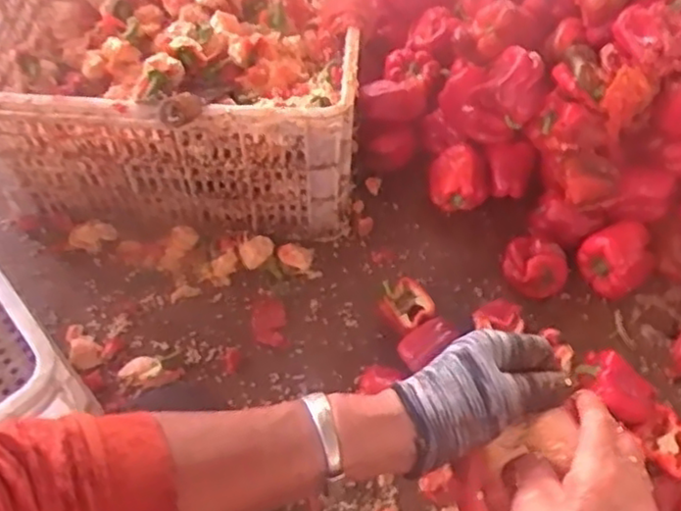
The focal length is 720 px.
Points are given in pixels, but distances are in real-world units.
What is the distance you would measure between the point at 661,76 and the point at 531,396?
0.70 meters

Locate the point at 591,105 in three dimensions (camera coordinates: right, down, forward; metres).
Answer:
(0.361, -0.215, 1.011)

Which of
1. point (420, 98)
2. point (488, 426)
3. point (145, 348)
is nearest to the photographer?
point (488, 426)

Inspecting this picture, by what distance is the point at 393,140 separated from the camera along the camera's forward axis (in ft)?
3.77

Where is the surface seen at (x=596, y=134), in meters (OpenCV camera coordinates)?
(0.380, -0.179, 1.046)

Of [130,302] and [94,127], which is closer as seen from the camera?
[94,127]

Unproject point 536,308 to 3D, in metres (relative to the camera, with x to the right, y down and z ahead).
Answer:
(0.289, 0.078, 1.056)

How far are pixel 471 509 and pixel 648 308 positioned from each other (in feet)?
2.39

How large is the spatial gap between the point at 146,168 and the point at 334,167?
0.25 m

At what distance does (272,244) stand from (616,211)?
0.52 m

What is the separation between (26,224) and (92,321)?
185 millimetres

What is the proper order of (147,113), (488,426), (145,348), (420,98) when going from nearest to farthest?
(488,426), (147,113), (145,348), (420,98)

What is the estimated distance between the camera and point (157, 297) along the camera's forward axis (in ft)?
3.40

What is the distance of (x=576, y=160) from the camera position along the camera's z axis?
1.05 meters

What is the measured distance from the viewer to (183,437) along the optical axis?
0.41 metres

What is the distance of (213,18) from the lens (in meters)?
1.00

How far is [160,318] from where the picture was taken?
1.03 metres

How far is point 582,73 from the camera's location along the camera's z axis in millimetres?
1027

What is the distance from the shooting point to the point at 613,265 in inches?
40.42

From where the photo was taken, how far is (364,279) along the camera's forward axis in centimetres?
107.9

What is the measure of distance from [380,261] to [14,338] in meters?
0.52

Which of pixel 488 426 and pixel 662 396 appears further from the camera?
pixel 662 396

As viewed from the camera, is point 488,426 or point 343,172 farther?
point 343,172
